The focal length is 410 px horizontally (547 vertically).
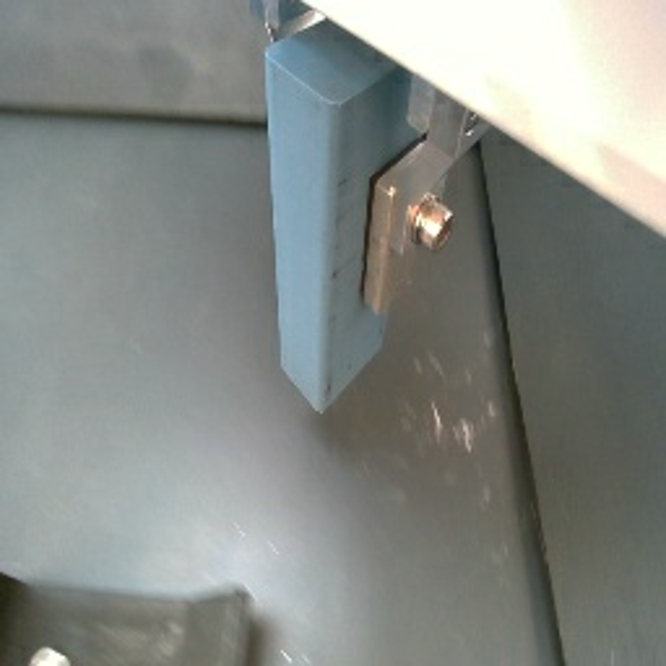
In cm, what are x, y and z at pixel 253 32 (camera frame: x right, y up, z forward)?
(-5.2, 16.7, 29.7)

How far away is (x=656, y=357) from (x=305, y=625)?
0.547ft

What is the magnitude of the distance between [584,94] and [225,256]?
224 millimetres

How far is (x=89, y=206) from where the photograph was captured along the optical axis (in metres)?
0.280

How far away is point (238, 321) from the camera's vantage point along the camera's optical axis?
0.237 m

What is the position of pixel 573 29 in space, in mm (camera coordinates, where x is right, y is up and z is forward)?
(37, 34, 60)

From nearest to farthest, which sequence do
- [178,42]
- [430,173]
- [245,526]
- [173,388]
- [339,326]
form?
1. [430,173]
2. [339,326]
3. [245,526]
4. [173,388]
5. [178,42]

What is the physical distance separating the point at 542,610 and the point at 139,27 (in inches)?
14.65

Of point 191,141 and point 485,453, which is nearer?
point 485,453

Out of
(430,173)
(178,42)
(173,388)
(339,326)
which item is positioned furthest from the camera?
(178,42)

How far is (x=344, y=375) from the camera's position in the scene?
0.171m

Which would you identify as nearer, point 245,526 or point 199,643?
point 199,643

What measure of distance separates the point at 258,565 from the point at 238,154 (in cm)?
21.9

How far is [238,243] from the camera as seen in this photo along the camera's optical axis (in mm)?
264

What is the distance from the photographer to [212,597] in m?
0.151

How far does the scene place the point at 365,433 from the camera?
0.677 feet

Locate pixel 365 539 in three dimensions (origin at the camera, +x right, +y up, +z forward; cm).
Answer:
(1.8, -6.9, 18.4)

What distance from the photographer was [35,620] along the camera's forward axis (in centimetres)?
16.4

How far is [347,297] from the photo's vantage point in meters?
0.140

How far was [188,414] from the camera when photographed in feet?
0.692

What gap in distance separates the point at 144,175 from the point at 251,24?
0.113 m

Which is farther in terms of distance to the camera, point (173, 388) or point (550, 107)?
point (173, 388)

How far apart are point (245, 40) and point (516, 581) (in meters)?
0.307
